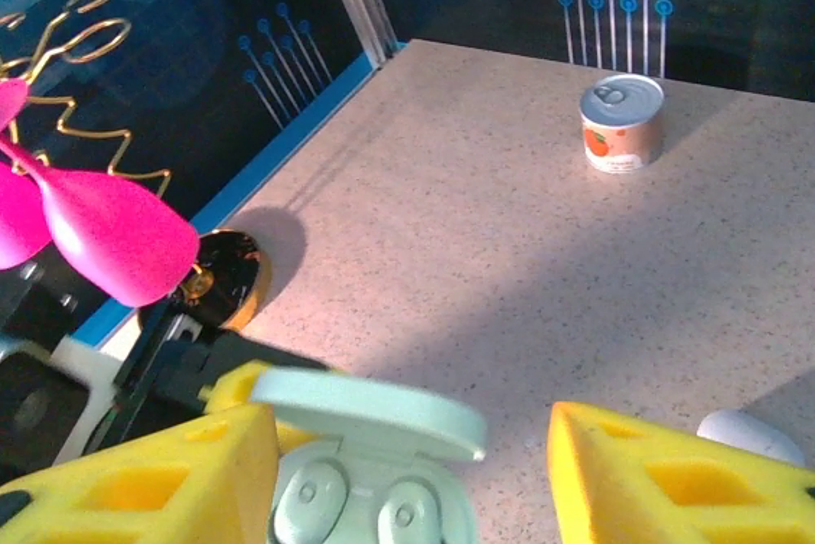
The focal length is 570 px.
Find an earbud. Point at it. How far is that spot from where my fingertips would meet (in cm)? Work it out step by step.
Where the fingertips would meet: pixel (411, 432), depth ~ 9.3 cm
Earbud: pixel (408, 515), depth ~ 13.5 cm
Ahead = object depth - fingertip depth = 13.5 - 9.3 = 4.2 cm
Right of the fingertips ~ 0.0 cm
Down from the fingertips ~ 3.6 cm
Straight-line distance = sqrt(ahead**2 + right**2 + down**2) = sqrt(4.2**2 + 0.0**2 + 3.6**2) = 5.5 cm
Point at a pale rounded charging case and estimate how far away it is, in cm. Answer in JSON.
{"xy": [395, 446], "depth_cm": 14.8}
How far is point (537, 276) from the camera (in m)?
0.510
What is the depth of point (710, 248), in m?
0.472
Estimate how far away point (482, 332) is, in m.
0.492
